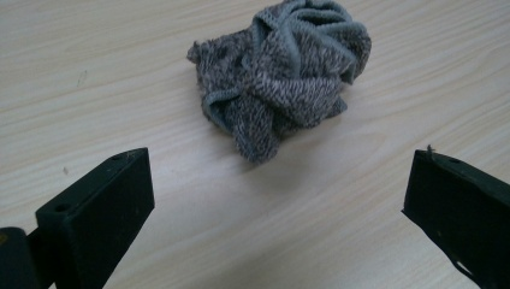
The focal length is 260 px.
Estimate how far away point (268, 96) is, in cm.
11.9
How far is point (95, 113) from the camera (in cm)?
19.4
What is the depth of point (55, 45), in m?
0.228
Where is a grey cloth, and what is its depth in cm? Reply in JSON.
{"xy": [277, 69], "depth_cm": 11.9}
